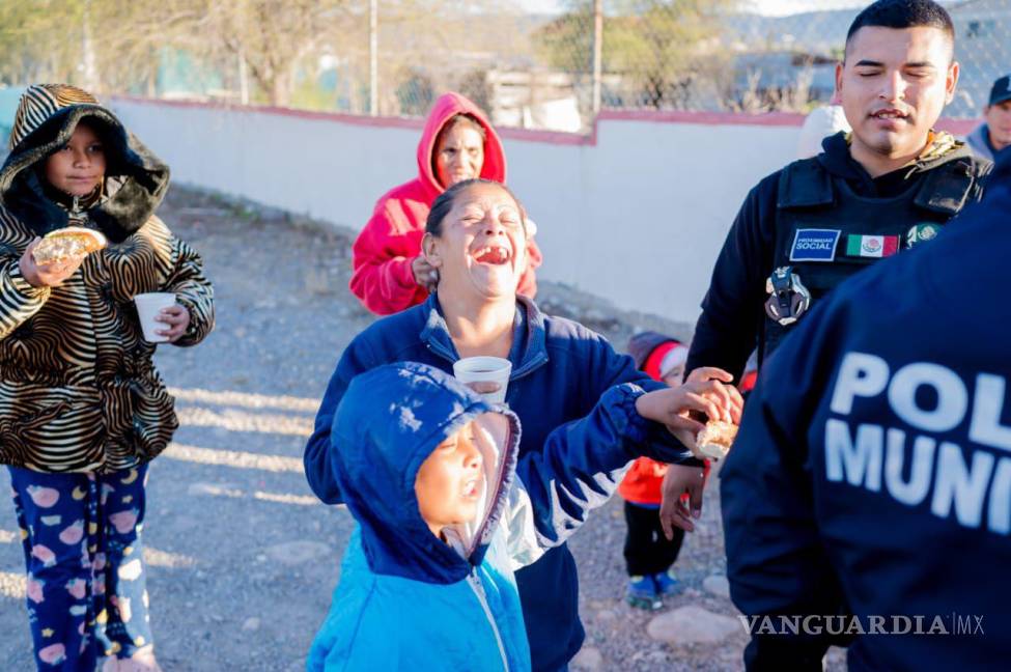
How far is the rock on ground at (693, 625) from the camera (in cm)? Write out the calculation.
Edge pixels: (646, 625), (741, 625)
Real span ≈ 36.9 cm
Span in pixels = 741 - 646 = 95 px
Focal length ≈ 920 px
Depth = focal length * real span / span in pixels = 920 * 36.9 / 95 = 357.3 cm
